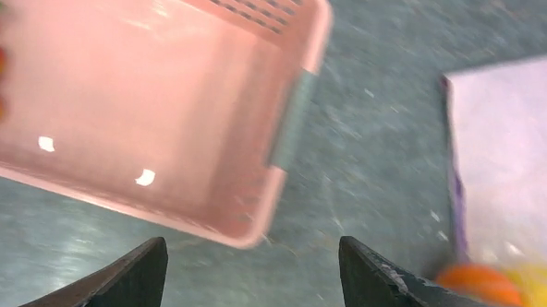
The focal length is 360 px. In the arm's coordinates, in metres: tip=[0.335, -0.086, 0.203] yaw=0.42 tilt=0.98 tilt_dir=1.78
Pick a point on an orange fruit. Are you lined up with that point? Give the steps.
Orange fruit: at (484, 282)
Going straight down, the gripper lands at: (208, 237)
Gap right in the picture ~ 0.272 m
Gap up in the picture ~ -0.051 m
Picture right, in the arm's axes = (cos(yaw), sin(yaw)) = (cos(0.42), sin(0.42)) = (0.913, 0.408)
Picture up, in the arm's axes = (-sin(yaw), cos(yaw)) = (-0.408, 0.913)
Move = gap right * picture right + gap up * picture up = 0.272 * (0.913, 0.408) + (-0.051) * (-0.408, 0.913) = (0.269, 0.064) m
New position = tip + move = (0.335, -0.086) + (0.269, 0.064) = (0.604, -0.022) m
Distance to move = sqrt(0.269**2 + 0.064**2) = 0.277 m
Lined up (within 0.02 m)? 0.277 >= 0.02, so no
